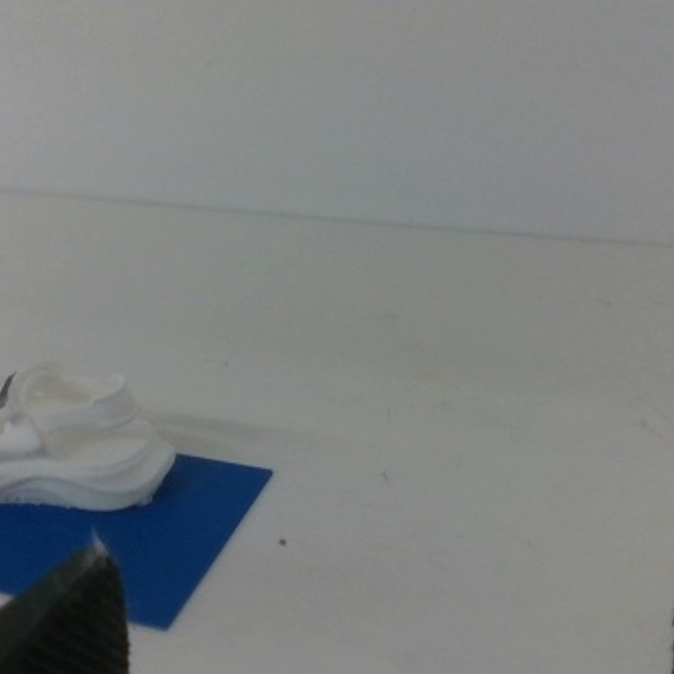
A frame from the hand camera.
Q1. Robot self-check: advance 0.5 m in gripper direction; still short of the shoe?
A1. no

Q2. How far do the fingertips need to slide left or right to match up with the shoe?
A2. left: 0.140 m

